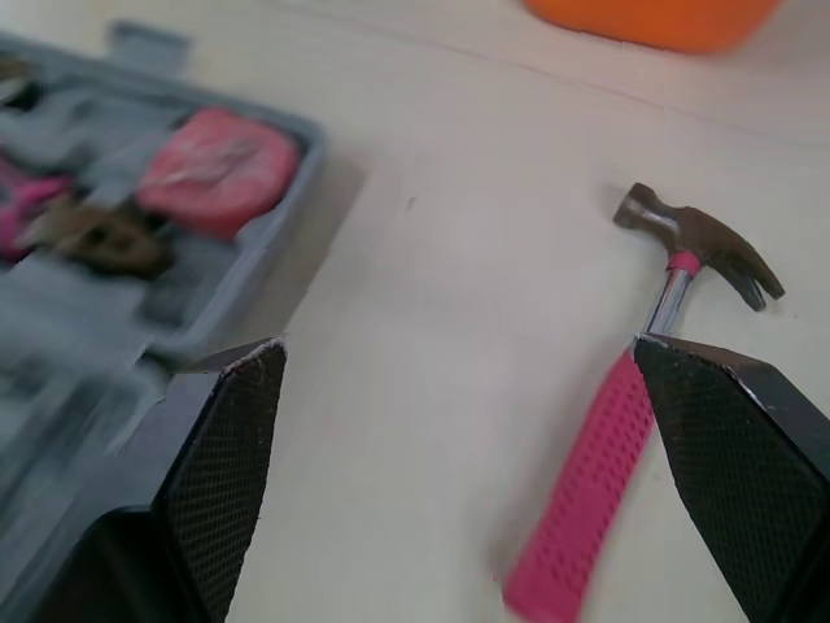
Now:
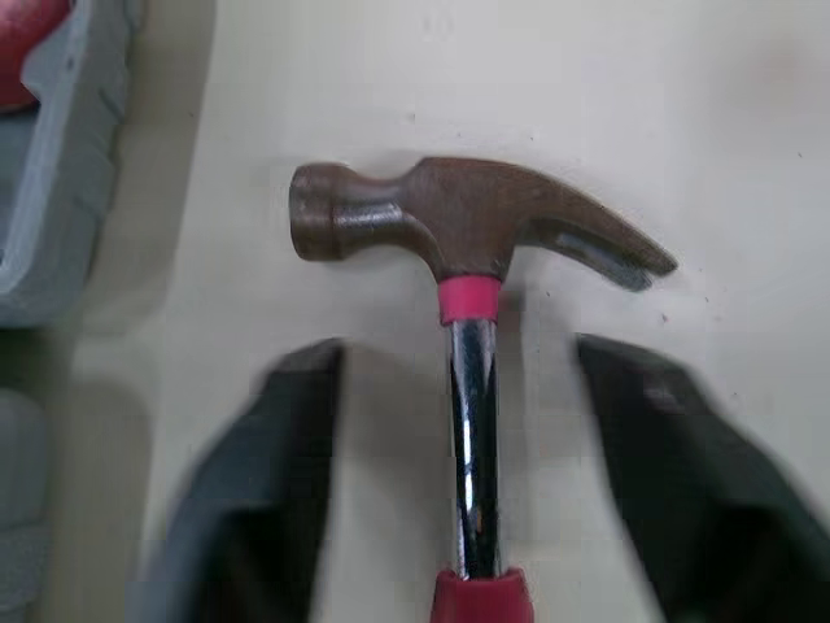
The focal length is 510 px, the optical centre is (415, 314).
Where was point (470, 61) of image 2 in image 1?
[480, 305]
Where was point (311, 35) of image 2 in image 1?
[399, 260]
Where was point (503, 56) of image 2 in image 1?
[499, 309]
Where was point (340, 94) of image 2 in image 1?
[402, 298]
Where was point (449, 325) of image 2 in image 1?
moved
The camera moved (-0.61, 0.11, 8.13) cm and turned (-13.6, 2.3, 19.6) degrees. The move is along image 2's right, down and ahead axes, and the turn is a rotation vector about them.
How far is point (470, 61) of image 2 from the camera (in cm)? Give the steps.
In image 1: (480, 305)
Lens distortion: small
Corrected for the turn = (480, 305) rotated by (13.6, -2.3, -19.6) degrees = (434, 165)
Shift in y = 165 - 61 = 104 px
Pixels from centre = 165 - 314 = -149 px
Depth = (focal length · move down - pixels from centre · move ahead) / shift = (510 · 0.11 - (-149) · 8.13) / 104 = (56.1 - (-1211.37)) / 104 = 1267.47 / 104 = 12.2 cm
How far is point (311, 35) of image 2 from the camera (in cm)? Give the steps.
In image 1: (399, 260)
Lens distortion: small
Corrected for the turn = (399, 260) rotated by (13.6, -2.3, -19.6) degrees = (338, 147)
Shift in y = 147 - 35 = 112 px
Pixels from centre = 147 - 314 = -167 px
Depth = (focal length · move down - pixels from centre · move ahead) / shift = (510 · 0.11 - (-167) · 8.13) / 112 = (56.1 - (-1357.71)) / 112 = 1413.81 / 112 = 12.6 cm
